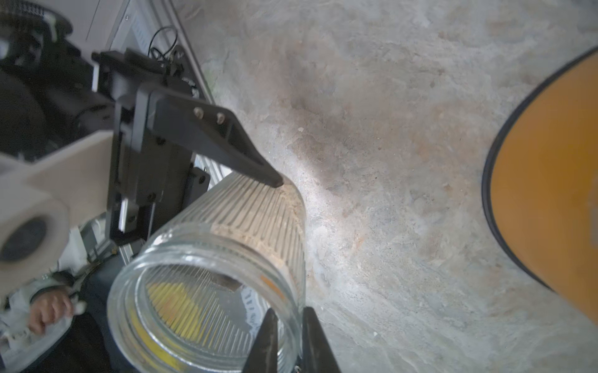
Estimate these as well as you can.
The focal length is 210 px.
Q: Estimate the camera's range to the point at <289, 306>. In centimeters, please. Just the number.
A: 9
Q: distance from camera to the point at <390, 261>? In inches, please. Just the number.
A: 11
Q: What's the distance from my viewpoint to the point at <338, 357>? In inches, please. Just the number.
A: 14
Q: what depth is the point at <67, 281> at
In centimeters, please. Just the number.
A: 66
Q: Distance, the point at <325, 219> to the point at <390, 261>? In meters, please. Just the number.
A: 0.10
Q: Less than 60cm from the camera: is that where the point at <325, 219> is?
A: Yep
